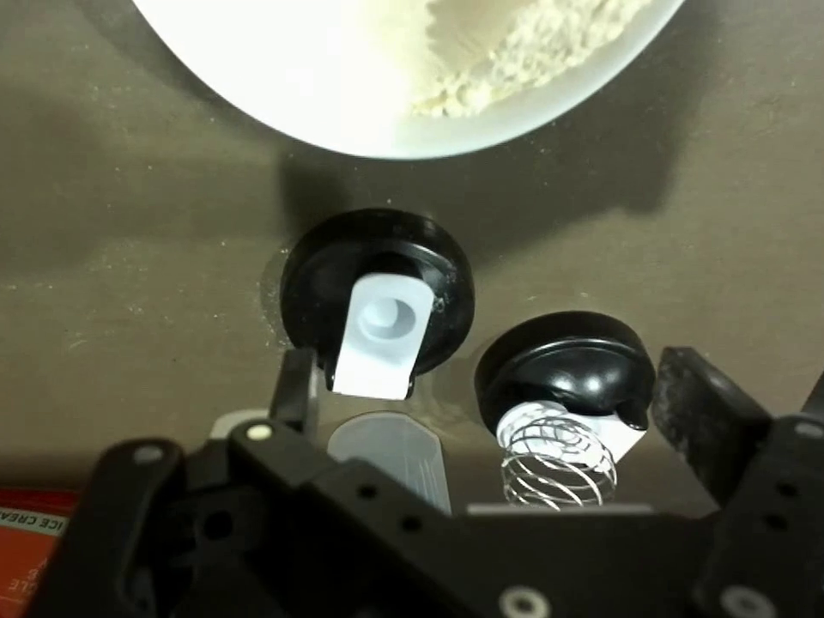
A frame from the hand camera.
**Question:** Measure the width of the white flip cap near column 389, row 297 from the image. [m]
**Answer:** Approximately 0.03 meters.

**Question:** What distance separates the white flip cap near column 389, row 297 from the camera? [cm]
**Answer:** 27 centimeters or so.

